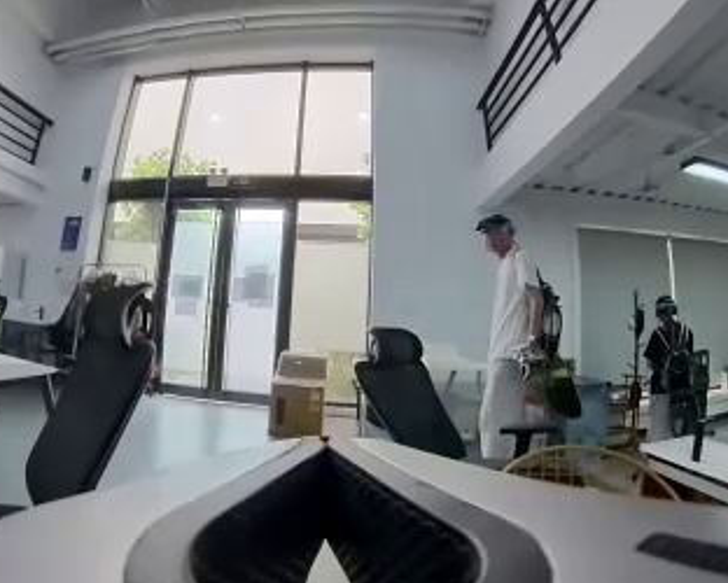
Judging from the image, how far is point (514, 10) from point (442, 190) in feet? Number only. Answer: 7.4
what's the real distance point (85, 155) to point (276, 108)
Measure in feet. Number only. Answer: 9.4
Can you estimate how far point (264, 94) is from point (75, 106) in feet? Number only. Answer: 10.0
